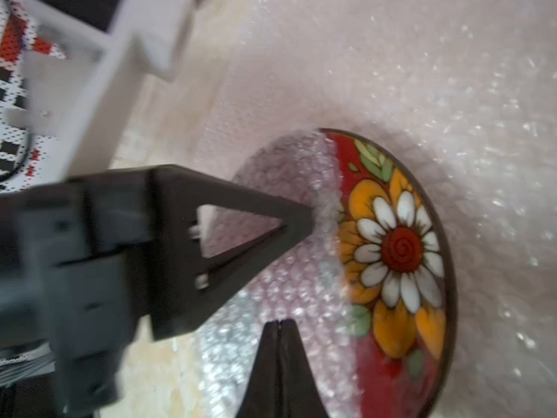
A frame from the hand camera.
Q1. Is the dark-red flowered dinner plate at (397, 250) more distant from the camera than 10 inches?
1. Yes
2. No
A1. 2.

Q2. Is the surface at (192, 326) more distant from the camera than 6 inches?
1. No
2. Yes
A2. 1.

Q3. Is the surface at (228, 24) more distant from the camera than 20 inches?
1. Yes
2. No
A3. 2.

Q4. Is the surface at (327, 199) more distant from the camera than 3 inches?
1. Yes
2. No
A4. 1.

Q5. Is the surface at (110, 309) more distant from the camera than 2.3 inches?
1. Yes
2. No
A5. 1.

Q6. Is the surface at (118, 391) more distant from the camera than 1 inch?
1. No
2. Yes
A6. 2.

